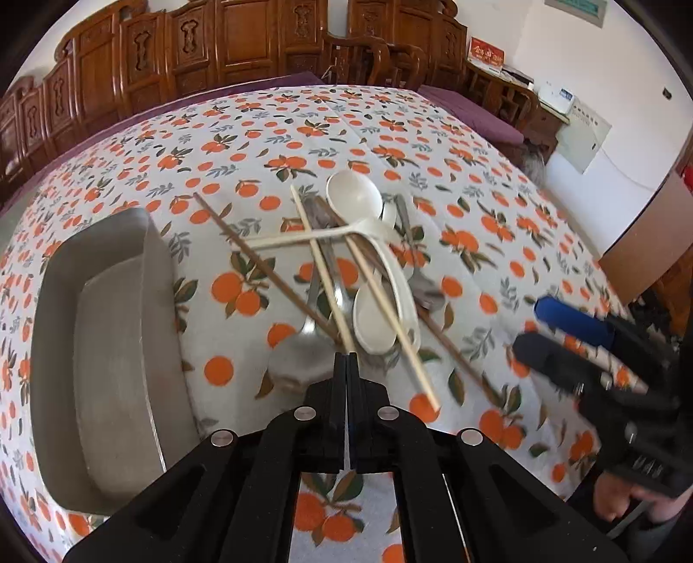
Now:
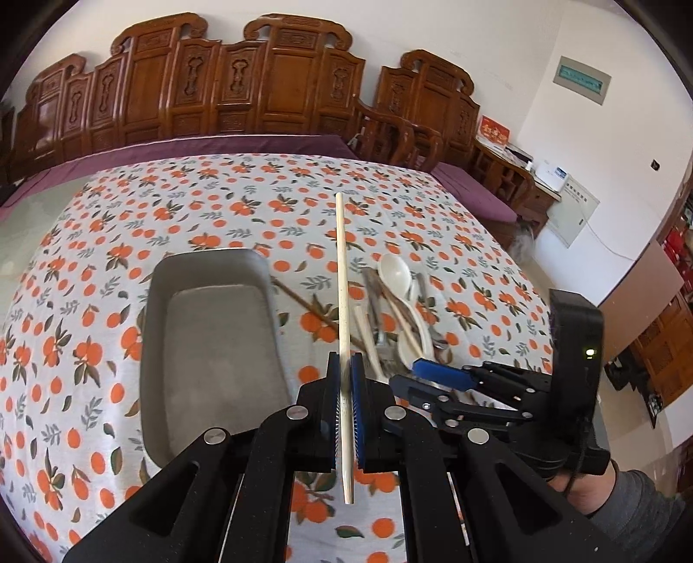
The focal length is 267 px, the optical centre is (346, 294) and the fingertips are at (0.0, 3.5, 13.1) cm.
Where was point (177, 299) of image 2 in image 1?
[86, 290]
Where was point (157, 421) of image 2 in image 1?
[62, 444]
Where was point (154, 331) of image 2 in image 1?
[54, 336]
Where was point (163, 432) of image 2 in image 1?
[76, 456]
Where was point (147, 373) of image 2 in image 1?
[42, 388]
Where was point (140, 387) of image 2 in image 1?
[31, 409]
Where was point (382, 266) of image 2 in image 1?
[331, 189]
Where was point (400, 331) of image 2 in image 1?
[363, 283]
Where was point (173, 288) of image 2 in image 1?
[81, 277]
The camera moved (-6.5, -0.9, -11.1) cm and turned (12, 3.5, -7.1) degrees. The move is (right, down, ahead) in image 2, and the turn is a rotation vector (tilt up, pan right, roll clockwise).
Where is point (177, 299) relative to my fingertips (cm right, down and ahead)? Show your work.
Match in image 1: (86, 290)
Lens distortion: too large to triangulate
Estimated depth ≈ 25.9 cm
Right of the camera ≈ -19.2 cm
Down from the camera ≈ 0.6 cm
Offset = (right, down, depth) − fingertips = (-19.2, 0.6, 25.9) − (0.0, 3.5, 13.1) = (-19.2, -2.9, 12.8) cm
If I closed now, would that point be between the fingertips? no
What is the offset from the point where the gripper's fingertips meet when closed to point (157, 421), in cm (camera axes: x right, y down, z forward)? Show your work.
Match in image 1: (62, 444)
Lens distortion: too large to triangulate
Estimated depth ≈ 15.4 cm
Right of the camera ≈ -14.9 cm
Down from the camera ≈ 10.0 cm
Offset = (right, down, depth) − fingertips = (-14.9, 10.0, 15.4) − (0.0, 3.5, 13.1) = (-14.9, 6.5, 2.3) cm
If I closed now, would that point be between the fingertips? no
